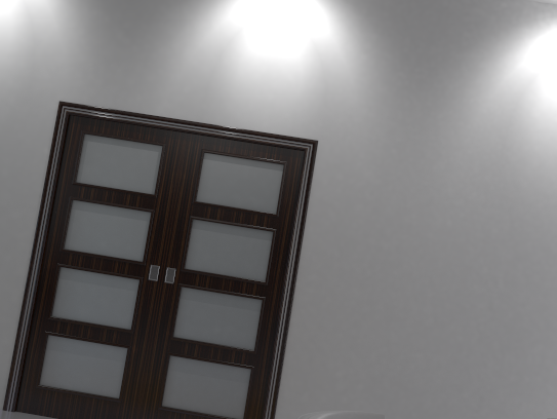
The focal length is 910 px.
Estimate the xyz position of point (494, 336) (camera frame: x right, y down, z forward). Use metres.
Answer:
(1.39, 0.81, 5.89)

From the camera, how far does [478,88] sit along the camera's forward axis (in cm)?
596

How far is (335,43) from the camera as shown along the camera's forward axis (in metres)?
6.02

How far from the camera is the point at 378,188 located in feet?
19.6

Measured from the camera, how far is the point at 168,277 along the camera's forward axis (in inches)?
238

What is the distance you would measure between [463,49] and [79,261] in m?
2.91

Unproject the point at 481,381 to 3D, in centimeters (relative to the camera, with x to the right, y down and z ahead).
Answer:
(130, 110, 589)

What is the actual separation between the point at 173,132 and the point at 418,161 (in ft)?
5.36

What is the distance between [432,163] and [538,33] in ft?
3.67

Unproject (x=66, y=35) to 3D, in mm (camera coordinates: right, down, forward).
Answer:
(-1440, -1179, 6121)

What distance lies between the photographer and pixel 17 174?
6103 millimetres

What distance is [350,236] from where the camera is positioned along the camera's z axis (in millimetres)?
5967

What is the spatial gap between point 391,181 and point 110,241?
6.26 ft

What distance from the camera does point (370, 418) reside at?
342 cm

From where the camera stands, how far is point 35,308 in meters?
6.08

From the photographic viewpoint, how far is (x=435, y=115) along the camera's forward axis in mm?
5969

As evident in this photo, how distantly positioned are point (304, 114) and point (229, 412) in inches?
78.9

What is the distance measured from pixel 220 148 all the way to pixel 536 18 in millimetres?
2273
